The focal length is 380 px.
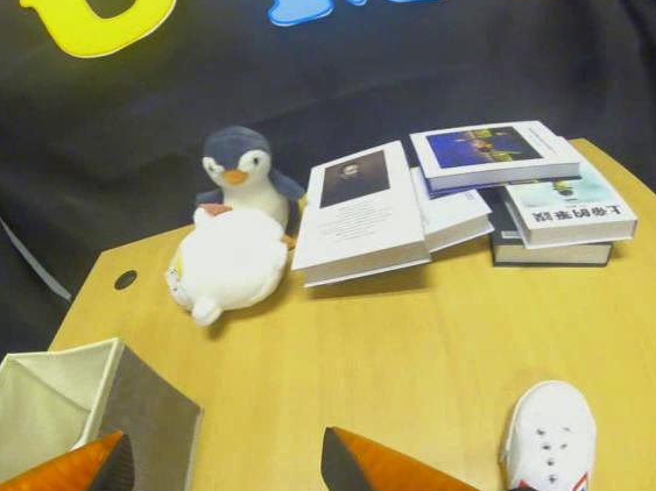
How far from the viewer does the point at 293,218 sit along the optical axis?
0.612m

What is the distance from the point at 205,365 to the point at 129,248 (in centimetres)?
47.5

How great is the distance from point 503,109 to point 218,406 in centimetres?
76.6

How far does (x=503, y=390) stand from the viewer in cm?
33.3

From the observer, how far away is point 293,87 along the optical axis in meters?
0.654

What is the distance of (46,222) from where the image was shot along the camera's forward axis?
0.821m

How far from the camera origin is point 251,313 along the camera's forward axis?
1.664 feet

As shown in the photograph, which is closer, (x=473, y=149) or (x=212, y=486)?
(x=212, y=486)

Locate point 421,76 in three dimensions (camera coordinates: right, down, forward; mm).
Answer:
(192, -357, 634)

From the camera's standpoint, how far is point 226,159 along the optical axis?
51.4 centimetres

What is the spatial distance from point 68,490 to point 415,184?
567 millimetres

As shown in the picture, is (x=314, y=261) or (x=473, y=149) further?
(x=473, y=149)

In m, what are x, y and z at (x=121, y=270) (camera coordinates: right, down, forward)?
(-0.425, 0.053, 0.710)

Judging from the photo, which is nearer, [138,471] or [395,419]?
[138,471]

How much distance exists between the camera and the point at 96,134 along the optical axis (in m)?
0.684

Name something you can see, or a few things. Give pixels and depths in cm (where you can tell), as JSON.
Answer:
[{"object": "plush penguin", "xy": [240, 175], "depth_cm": 52.4}, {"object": "grey fabric storage box", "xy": [99, 426], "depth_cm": 21.6}, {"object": "white shoe", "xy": [552, 443]}, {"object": "wooden table", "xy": [401, 357], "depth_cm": 39.8}, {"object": "white plush toy", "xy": [227, 265], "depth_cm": 46.8}]

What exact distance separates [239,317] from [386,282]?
0.679 ft

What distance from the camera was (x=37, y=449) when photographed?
0.929ft
